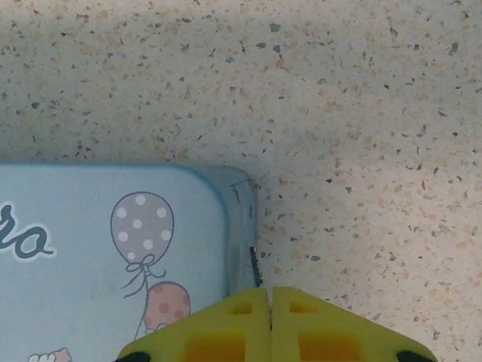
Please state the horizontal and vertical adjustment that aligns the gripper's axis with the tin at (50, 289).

left by 5.3 centimeters, then up by 0.3 centimeters

